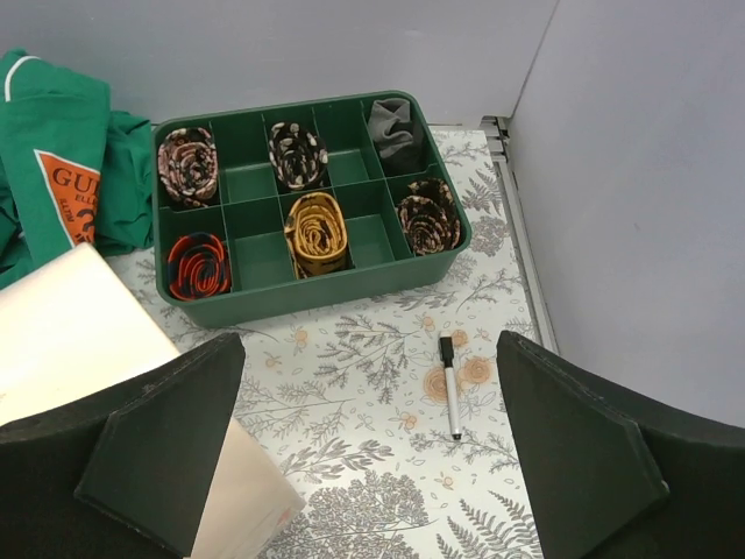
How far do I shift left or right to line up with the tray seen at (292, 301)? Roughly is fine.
81 mm left

